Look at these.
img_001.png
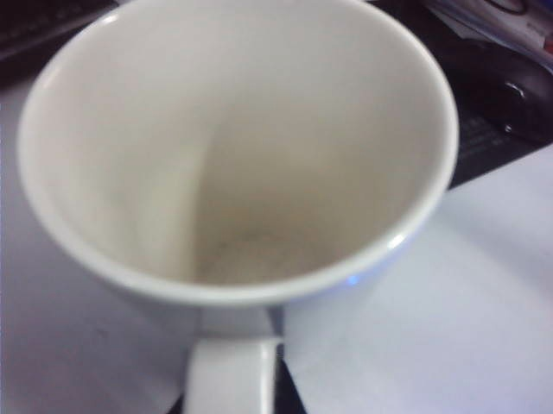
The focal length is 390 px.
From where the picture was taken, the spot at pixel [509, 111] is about 304 millimeters away.
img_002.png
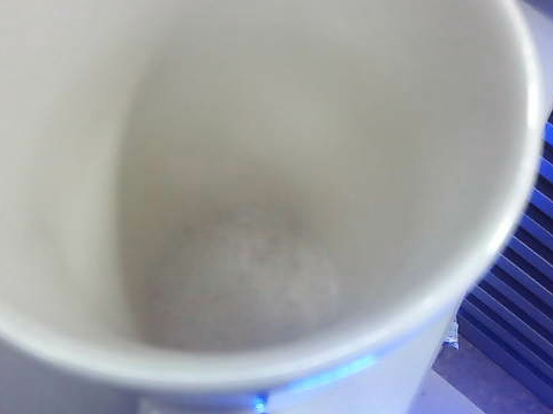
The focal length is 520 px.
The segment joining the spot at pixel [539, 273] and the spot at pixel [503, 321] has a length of 160 millimeters.
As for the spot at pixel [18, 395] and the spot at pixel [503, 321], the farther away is the spot at pixel [503, 321].
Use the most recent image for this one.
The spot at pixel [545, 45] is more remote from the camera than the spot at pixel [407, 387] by 163 millimeters.
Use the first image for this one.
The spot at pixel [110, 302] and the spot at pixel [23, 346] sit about 36 millimeters from each other.
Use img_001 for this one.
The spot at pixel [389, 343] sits 195 millimeters from the camera.
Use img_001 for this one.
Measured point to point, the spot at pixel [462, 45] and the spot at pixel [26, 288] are 347 millimeters apart.
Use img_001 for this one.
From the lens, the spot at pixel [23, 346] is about 162 millimeters away.
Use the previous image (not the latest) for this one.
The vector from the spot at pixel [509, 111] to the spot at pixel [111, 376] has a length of 318 millimeters.
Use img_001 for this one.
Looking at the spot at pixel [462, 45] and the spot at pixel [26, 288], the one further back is the spot at pixel [462, 45].
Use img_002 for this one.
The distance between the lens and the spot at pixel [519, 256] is 943 millimeters.
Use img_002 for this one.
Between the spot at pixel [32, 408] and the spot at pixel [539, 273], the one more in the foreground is the spot at pixel [32, 408].
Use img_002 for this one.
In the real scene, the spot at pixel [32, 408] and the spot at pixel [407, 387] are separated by 127 millimeters, point to point.
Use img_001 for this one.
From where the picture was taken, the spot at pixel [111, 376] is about 163 millimeters away.
